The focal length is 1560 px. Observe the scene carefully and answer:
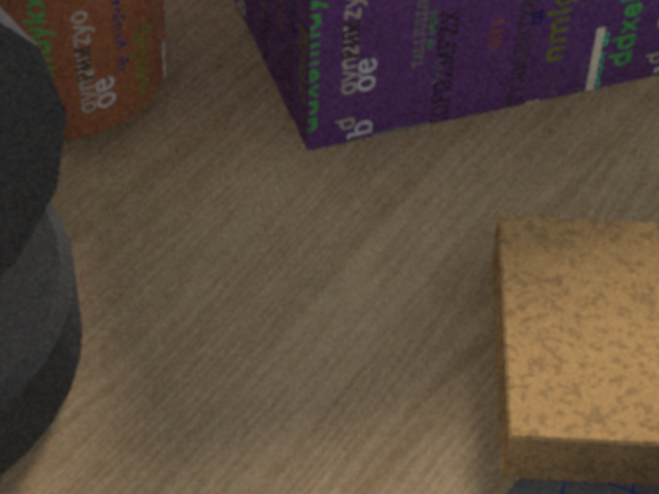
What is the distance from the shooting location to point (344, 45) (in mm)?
523

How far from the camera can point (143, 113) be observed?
565mm

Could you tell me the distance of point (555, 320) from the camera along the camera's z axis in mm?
474

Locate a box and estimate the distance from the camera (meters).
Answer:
(615,355), 0.465 meters

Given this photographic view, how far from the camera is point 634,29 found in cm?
56.4

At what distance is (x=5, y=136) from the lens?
0.38 metres
